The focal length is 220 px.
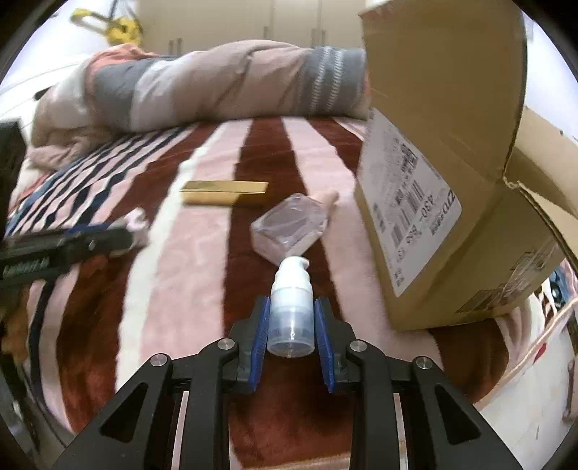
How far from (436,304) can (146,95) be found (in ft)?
2.162

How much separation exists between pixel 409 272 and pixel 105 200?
0.337 metres

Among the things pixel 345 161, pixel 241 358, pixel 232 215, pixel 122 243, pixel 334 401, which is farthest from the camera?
pixel 345 161

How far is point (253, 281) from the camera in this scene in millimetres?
146

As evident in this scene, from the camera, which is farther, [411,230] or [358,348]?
[411,230]

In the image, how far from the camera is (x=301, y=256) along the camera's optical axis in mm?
163

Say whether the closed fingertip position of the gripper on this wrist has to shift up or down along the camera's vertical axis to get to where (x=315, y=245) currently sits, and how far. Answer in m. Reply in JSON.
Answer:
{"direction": "up", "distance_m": 0.037}

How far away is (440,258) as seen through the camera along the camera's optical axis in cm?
8.1

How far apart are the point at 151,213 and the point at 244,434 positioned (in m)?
0.210

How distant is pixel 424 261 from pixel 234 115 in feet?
1.900

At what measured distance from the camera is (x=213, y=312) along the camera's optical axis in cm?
12.9

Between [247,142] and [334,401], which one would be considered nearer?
[334,401]

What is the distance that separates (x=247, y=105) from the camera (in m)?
0.477

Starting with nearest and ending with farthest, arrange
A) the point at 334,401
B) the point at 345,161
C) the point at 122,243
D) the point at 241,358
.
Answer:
the point at 241,358
the point at 334,401
the point at 122,243
the point at 345,161

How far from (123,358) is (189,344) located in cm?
5.0

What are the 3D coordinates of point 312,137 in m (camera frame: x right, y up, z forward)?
(0.041, 0.184, 0.343)

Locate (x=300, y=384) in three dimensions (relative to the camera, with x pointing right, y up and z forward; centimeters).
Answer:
(0.6, -7.3, 10.2)

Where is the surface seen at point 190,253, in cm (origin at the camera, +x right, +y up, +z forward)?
(-7.5, -0.5, 16.0)

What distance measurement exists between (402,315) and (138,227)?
7.88 inches

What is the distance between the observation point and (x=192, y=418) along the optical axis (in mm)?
43

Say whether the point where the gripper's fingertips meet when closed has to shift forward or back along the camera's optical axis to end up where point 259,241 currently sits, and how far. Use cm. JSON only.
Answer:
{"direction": "forward", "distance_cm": 2.5}

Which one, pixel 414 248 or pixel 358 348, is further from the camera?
pixel 414 248

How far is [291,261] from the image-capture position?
13.5 centimetres

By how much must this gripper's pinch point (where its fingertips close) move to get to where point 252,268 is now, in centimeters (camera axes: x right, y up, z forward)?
(-2.6, 2.2, 2.5)

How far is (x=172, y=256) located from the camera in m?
0.158

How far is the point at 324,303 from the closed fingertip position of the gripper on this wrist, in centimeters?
2.8

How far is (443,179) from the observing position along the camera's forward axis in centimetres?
7.4
